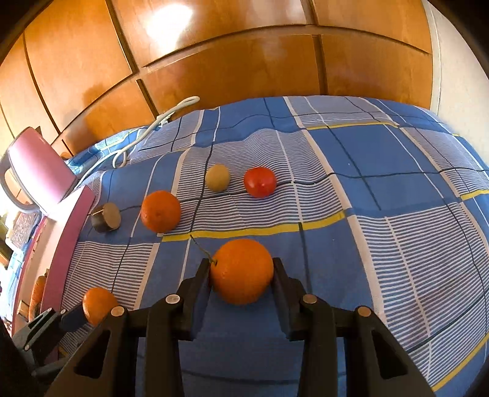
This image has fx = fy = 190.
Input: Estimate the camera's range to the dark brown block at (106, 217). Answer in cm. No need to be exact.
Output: 18 centimetres
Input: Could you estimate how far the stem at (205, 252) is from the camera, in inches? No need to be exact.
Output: 6 inches
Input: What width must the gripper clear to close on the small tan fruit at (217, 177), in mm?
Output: 25 millimetres
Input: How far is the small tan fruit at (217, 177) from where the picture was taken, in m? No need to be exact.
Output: 0.18 metres
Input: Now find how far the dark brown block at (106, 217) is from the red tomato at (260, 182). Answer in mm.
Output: 174 millimetres
